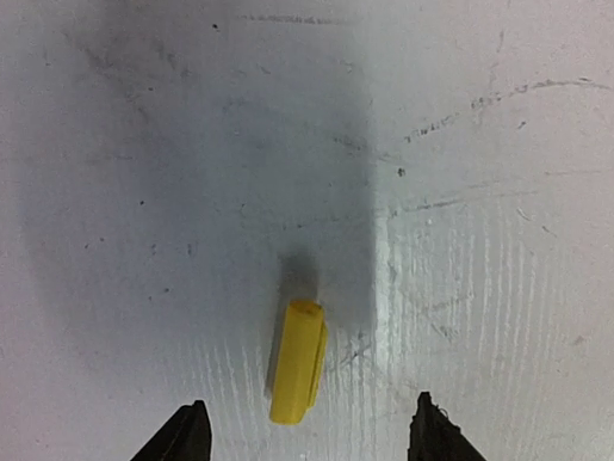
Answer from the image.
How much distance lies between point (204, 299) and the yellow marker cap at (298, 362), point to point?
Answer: 3.5 cm
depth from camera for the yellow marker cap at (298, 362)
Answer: 12.0 cm
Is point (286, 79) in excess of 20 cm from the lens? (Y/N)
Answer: N
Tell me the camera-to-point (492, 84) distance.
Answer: 11.1 cm
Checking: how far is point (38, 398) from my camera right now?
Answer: 12.9 cm
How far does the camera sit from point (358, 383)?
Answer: 13.3 cm
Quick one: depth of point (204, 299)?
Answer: 12.2 cm
